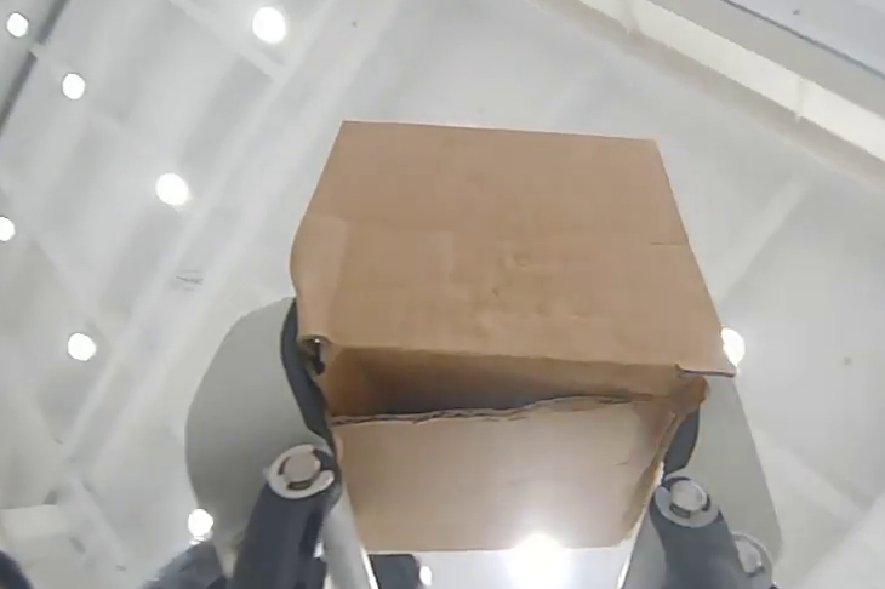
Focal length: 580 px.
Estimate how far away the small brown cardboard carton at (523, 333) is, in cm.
9.9
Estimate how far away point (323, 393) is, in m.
0.098
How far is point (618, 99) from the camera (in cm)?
480.6
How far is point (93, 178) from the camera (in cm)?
679.3
